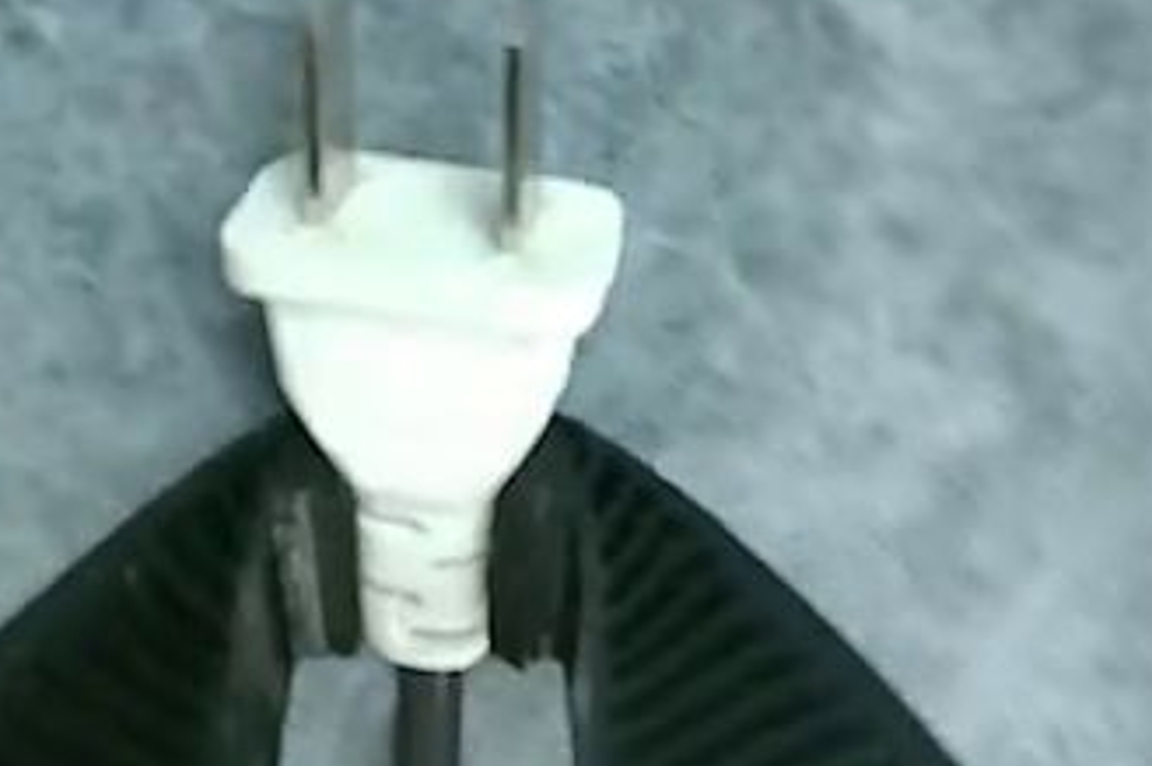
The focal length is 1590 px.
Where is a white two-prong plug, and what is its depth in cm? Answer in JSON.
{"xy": [432, 295], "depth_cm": 10.5}
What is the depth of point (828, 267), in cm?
12.1
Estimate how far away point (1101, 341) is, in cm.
12.3
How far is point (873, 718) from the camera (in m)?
0.10
